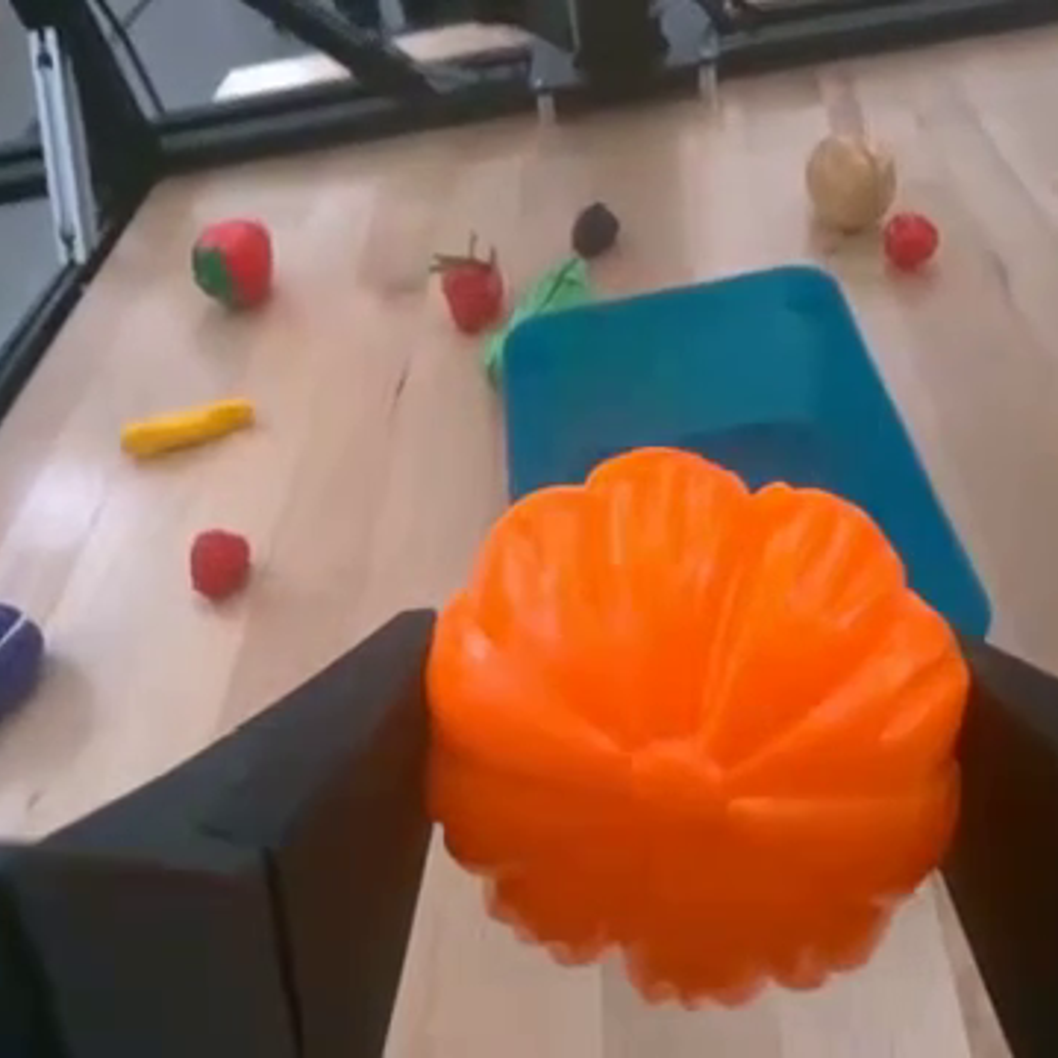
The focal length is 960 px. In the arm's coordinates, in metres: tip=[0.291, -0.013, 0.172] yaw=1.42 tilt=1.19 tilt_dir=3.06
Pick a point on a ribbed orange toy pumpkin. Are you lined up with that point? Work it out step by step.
Ribbed orange toy pumpkin: at (695, 715)
Going straight down, the gripper lands at: (671, 690)
Error right in the picture ≈ 0.004 m
Error up in the picture ≈ -0.018 m
Picture right, in the arm's axes = (cos(yaw), sin(yaw)) = (cos(1.42), sin(1.42)) = (0.150, 0.989)
Picture up, in the arm's axes = (-sin(yaw), cos(yaw)) = (-0.989, 0.150)
Move = error right × picture right + error up × picture up = 0.004 × (0.150, 0.989) + (-0.018) × (-0.989, 0.150) = (0.018, 0.001) m
Goal = tip + move = (0.291, -0.013) + (0.018, 0.001) = (0.309, -0.012) m
Length of the move = √(0.018² + 0.001²) = 0.018 m
Lined up (within 0.02 m)? 0.018 < 0.02, so yes
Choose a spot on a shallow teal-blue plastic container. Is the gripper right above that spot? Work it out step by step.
Shallow teal-blue plastic container: at (709, 395)
Going straight down, the gripper lands at: (671, 690)
Error right in the picture ≈ 0.018 m
Error up in the picture ≈ 0.263 m
Picture right, in the arm's axes = (cos(yaw), sin(yaw)) = (cos(1.42), sin(1.42)) = (0.150, 0.989)
Picture up, in the arm's axes = (-sin(yaw), cos(yaw)) = (-0.989, 0.150)
Move = error right × picture right + error up × picture up = 0.018 × (0.150, 0.989) + 0.263 × (-0.989, 0.150) = (-0.257, 0.057) m
Goal = tip + move = (0.291, -0.013) + (-0.257, 0.057) = (0.034, 0.044) m
Length of the move = √((-0.257)² + 0.057²) = 0.263 m
Lined up (within 0.02 m)? 0.263 ≥ 0.02, so no
